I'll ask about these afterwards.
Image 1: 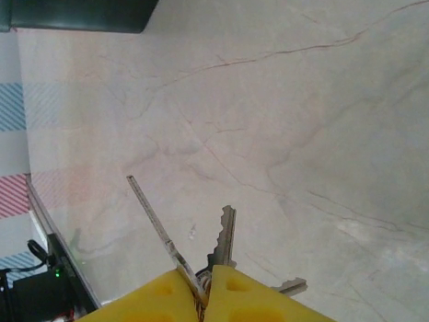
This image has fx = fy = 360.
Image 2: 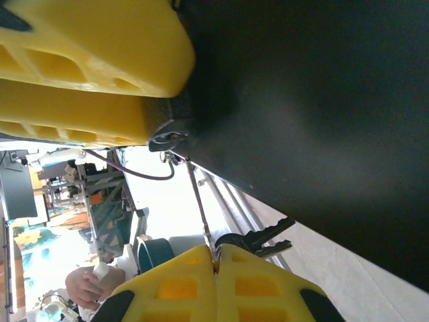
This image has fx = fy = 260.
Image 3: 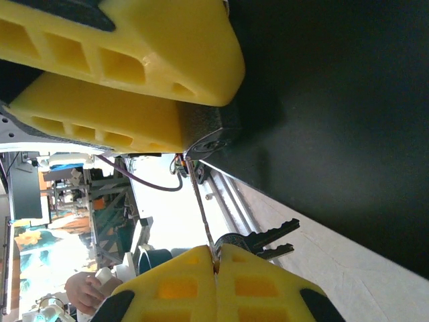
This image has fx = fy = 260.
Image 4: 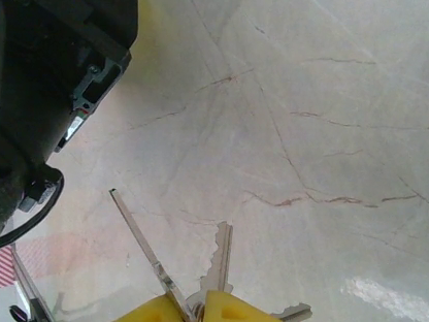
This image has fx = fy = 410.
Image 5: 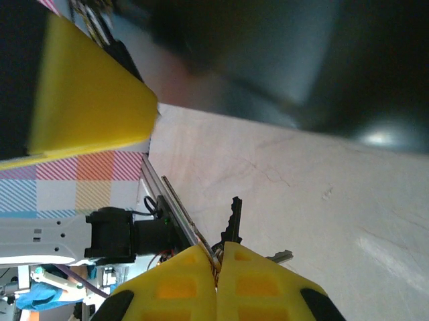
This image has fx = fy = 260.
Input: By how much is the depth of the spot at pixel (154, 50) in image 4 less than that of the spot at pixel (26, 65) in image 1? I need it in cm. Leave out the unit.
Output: 31.5
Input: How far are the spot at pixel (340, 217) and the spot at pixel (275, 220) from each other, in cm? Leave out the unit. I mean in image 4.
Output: 2.8
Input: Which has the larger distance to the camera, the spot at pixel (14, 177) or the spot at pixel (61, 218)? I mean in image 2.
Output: spot at pixel (61, 218)
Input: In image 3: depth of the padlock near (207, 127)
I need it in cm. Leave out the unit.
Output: 7.9
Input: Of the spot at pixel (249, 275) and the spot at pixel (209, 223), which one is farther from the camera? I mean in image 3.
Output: spot at pixel (209, 223)
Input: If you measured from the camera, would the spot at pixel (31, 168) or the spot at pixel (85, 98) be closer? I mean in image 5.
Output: spot at pixel (85, 98)
